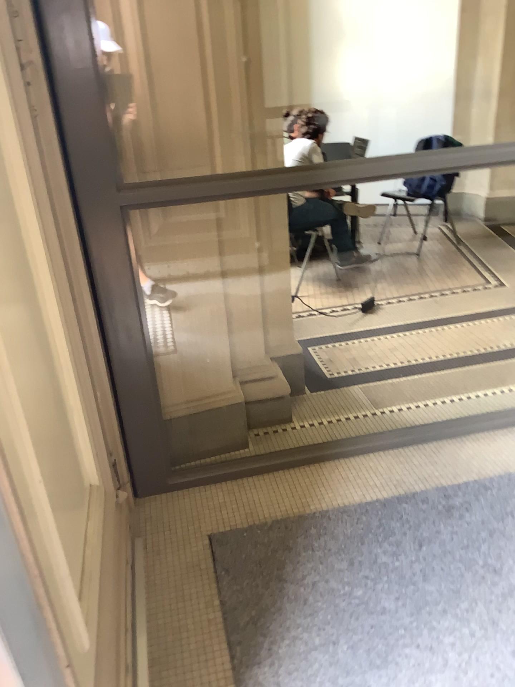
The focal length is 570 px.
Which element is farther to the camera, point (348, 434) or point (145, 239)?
point (348, 434)

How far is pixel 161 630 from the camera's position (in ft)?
5.50

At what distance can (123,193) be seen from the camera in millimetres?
1760

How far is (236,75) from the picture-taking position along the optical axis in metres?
2.13

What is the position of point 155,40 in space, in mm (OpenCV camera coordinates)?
(-325, -951, 1796)

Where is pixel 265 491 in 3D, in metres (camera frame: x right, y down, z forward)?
(0.03, 0.58, 2.21)

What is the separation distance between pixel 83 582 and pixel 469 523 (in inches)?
53.7

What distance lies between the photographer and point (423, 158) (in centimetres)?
197

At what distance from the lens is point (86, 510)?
52.7 inches

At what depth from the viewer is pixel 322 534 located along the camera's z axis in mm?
1986

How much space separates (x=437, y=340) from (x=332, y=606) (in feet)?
6.45

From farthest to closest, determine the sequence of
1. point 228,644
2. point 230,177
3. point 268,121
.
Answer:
point 268,121, point 230,177, point 228,644

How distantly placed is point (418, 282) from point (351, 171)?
2486 millimetres

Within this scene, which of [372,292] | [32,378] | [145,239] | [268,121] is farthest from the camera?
[372,292]

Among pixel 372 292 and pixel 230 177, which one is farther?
pixel 372 292

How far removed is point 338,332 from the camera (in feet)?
11.4

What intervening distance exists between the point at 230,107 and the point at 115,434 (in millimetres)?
1284

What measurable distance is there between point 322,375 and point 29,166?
1.98 m

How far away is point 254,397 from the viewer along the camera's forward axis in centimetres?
254

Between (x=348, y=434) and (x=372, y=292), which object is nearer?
(x=348, y=434)

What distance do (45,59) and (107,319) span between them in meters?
0.78

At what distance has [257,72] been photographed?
2240 millimetres

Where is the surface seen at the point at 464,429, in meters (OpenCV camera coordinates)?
(0.89, 0.38, 2.46)
